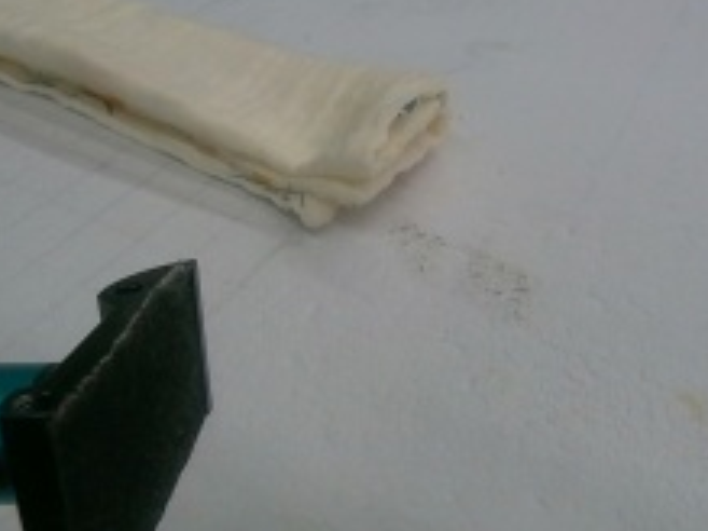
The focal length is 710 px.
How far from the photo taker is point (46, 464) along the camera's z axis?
0.065 m

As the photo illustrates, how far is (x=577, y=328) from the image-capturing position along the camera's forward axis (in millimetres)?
196

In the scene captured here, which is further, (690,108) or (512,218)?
(690,108)

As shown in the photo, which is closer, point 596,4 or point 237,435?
point 237,435

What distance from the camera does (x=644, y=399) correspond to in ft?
0.584

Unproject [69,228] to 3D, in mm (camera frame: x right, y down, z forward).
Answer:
(-90, -12, 227)

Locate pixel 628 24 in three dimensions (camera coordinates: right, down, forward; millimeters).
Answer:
(136, -119, 340)

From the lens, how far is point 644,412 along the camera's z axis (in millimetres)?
175

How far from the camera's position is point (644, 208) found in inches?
9.27

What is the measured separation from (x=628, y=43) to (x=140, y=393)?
1.021 ft

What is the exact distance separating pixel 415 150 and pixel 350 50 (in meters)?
0.098

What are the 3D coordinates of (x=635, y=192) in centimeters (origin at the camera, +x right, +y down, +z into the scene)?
(9.9, -2.6, 24.3)

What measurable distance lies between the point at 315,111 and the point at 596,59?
147 millimetres

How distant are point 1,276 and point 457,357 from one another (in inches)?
5.31

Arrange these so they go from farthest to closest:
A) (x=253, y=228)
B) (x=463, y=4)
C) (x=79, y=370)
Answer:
(x=463, y=4), (x=253, y=228), (x=79, y=370)

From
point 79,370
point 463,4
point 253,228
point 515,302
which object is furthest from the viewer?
point 463,4

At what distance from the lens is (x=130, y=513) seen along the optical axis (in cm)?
7.9

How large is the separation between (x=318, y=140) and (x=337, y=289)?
0.055 meters

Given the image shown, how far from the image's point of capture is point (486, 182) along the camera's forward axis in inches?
9.66

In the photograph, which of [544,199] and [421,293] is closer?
[421,293]

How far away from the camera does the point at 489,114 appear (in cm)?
27.8

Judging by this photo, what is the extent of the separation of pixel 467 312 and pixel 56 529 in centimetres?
14.7

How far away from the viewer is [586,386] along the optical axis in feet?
0.595
